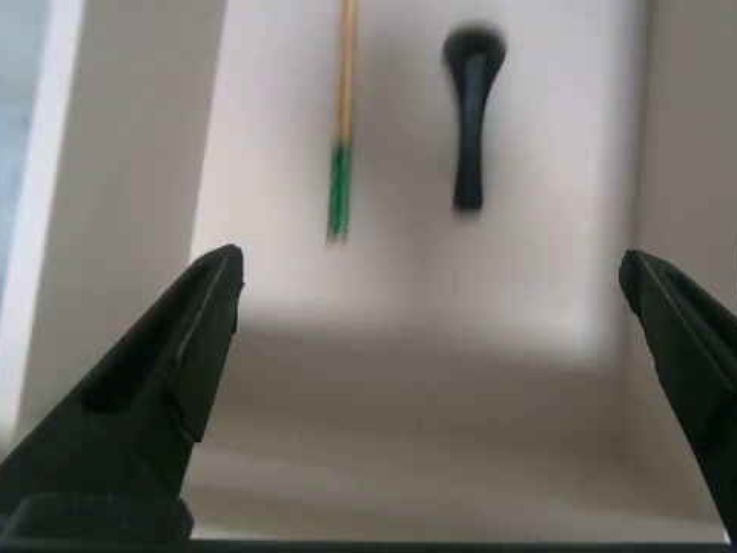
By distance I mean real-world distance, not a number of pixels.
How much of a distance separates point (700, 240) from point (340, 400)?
0.26 metres

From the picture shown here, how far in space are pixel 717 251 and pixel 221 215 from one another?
1.101ft

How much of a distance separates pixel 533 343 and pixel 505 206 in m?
0.10

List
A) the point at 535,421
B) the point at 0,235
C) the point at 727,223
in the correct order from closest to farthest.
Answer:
the point at 727,223 < the point at 535,421 < the point at 0,235

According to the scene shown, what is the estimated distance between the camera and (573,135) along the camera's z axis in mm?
372

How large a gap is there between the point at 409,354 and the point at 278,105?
218mm

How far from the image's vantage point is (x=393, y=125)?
389 mm

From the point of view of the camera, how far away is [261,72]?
398mm

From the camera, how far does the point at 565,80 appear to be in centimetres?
37.1

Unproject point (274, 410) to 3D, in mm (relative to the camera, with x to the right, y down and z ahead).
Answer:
(-69, 100, 377)

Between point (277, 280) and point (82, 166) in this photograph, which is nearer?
point (82, 166)

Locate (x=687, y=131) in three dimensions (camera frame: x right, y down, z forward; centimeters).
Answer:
(20.2, -9.2, 30.5)

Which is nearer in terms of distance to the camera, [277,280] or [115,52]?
[115,52]

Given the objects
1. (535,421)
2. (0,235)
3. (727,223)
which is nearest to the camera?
(727,223)

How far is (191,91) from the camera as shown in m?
0.37

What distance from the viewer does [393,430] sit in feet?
1.19

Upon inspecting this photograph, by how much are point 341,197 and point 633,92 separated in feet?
0.76

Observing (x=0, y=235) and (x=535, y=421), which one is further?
(x=0, y=235)

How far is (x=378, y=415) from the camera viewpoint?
36.7 centimetres

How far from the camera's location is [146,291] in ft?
1.12

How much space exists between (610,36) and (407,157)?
17.6cm

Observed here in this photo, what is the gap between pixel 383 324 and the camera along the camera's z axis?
14.93 inches

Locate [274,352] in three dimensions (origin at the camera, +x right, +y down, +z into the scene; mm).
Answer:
(-70, 57, 384)
